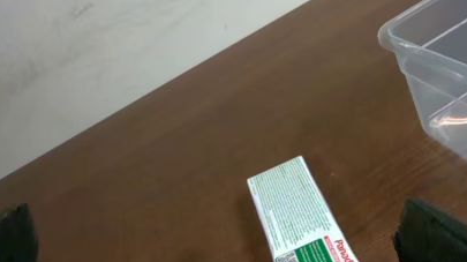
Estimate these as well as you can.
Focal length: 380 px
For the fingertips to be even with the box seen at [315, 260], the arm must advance 0.092 meters.
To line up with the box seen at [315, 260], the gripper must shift right.
